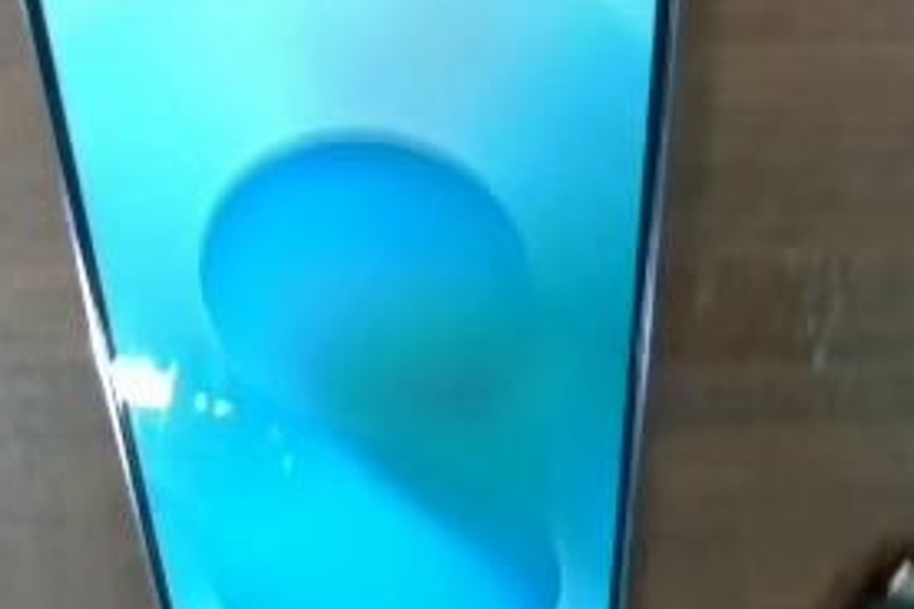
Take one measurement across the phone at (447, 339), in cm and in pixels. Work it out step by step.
Actual size ≈ 7.1 cm
Endpoints: (92, 335), (645, 342)
Apparent size = sqrt((645 - 92)^2 + (342 - 335)^2) = 553 px
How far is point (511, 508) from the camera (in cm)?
15.2
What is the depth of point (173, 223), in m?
0.130
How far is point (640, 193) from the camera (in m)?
0.127
